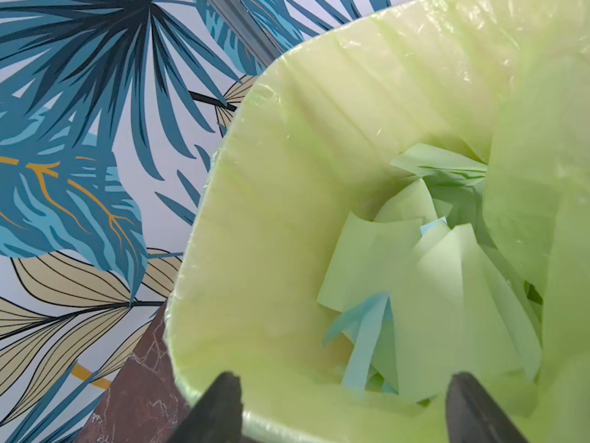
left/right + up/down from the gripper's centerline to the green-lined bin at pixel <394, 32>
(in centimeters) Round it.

3 cm right and 6 cm up

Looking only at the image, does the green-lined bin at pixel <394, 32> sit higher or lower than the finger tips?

higher

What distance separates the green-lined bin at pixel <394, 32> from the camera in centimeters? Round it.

23 cm

